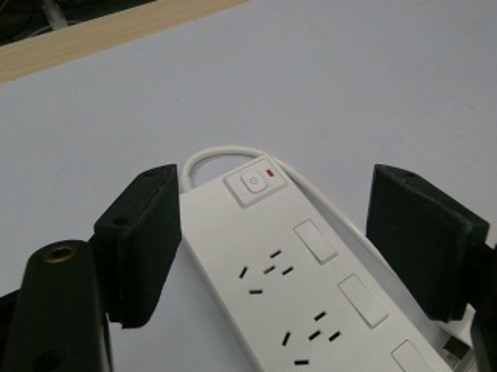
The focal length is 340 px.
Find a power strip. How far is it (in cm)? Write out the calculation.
Location: (316, 316)
Edges: (243, 343), (350, 253)
Size in pixels = √((350 - 243)² + (343 - 253)²) = 140 px
Physical size ≈ 8.4 cm
Distance from the camera = focal length × physical size / size in pixels = 340 × 8.4 / 140 = 20.4 cm
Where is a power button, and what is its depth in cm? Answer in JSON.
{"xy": [253, 182], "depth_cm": 23.6}
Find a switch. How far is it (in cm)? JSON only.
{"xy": [370, 310], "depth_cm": 19.0}
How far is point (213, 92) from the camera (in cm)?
32.2
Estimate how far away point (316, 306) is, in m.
0.193
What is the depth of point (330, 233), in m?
0.219
